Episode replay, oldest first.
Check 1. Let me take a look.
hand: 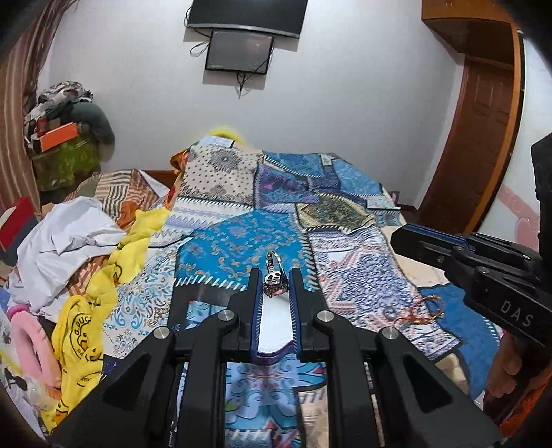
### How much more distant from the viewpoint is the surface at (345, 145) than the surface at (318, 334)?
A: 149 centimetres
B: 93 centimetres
A

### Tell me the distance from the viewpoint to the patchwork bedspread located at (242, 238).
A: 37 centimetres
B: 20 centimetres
A

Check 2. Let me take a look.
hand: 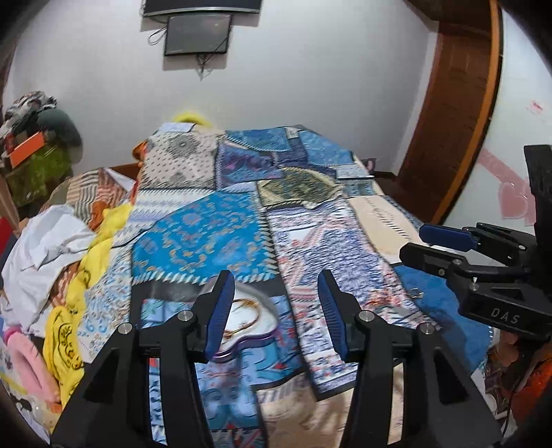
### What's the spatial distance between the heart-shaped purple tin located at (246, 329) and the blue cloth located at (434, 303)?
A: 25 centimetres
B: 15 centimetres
A

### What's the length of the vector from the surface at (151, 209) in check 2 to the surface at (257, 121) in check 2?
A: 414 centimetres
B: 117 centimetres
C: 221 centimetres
B

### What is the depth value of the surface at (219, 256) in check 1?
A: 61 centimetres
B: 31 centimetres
B

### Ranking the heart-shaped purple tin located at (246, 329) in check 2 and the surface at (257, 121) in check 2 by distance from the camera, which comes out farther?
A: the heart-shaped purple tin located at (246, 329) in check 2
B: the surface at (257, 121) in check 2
B

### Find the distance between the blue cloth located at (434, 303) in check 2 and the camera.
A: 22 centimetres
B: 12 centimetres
A

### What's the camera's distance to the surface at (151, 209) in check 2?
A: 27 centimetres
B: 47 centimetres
B

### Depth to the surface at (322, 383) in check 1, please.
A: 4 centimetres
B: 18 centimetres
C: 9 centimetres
B

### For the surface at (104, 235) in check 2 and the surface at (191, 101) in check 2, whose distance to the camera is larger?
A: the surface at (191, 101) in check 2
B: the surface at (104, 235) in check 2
A

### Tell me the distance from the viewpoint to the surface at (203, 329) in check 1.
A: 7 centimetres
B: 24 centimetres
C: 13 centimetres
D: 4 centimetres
A

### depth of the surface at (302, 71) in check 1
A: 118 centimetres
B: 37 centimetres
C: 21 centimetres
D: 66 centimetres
A

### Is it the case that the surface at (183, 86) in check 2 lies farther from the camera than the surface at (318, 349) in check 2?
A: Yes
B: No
A

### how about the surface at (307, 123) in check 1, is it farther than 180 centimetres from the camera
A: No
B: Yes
A

